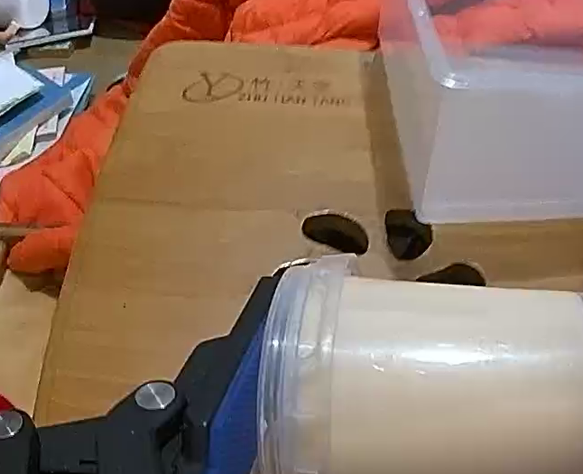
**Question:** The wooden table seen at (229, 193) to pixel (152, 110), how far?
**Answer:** 7.0 cm

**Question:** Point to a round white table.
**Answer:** I can't see the round white table here.

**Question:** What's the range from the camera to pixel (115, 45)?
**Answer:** 91.3 cm

